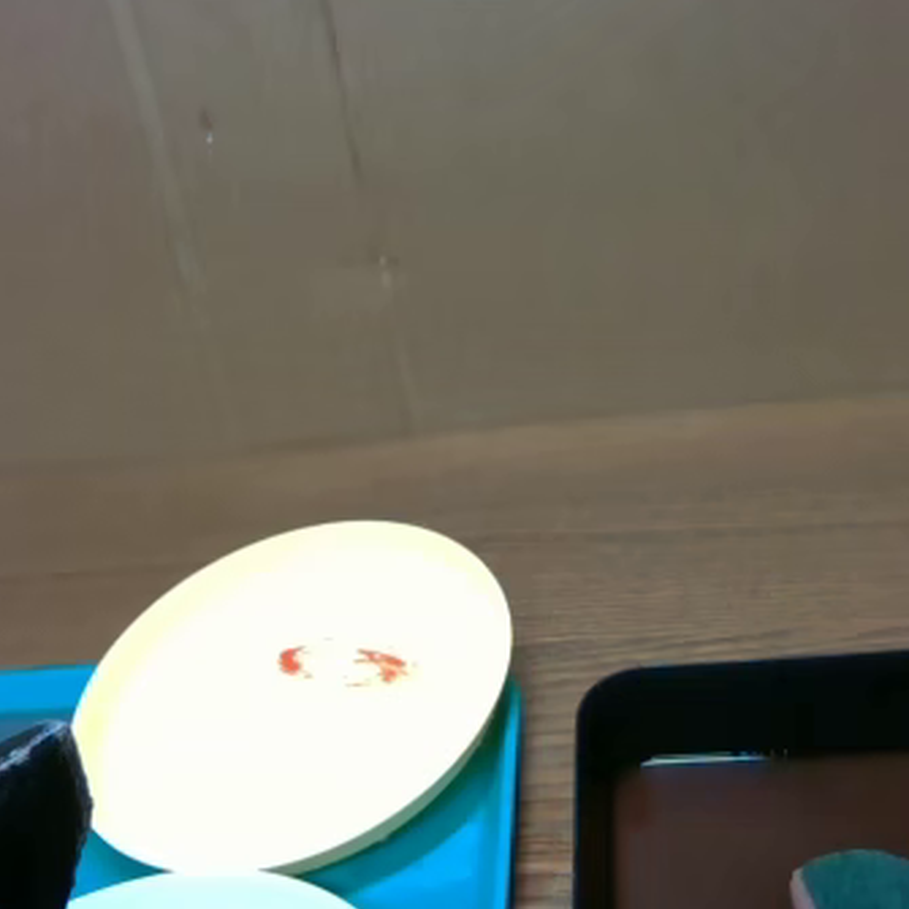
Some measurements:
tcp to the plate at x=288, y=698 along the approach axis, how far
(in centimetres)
22.7 centimetres

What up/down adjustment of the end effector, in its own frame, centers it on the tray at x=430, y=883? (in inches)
down: 7.4 inches

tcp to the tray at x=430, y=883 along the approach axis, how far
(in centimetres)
13.8 centimetres

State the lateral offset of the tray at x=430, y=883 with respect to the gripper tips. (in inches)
left: 1.0 inches

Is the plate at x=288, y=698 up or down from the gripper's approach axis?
down

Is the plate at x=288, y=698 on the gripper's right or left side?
left

